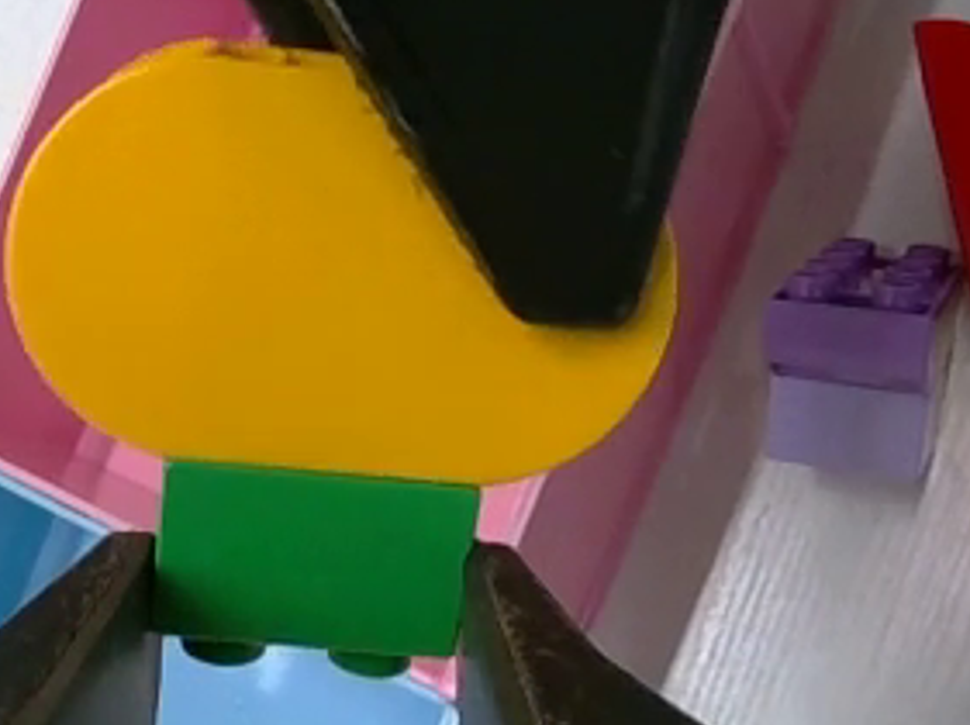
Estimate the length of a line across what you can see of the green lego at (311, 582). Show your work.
Actual size ≈ 1.8 cm
Opposite edges: (306, 647), (322, 475)
Size in pixels = √((322 - 306)² + (647 - 475)²) = 173 px
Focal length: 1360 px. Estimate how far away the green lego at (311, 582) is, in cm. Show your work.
Distance from the camera = focal length · actual size / size in pixels = 1360 · 1.8 / 173 = 14.2 cm
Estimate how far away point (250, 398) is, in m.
0.132
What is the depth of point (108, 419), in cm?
13.3
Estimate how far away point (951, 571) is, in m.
0.298
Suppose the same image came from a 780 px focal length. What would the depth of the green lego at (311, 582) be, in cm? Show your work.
Distance from the camera = focal length · actual size / size in pixels = 780 · 1.8 / 173 = 8.1 cm
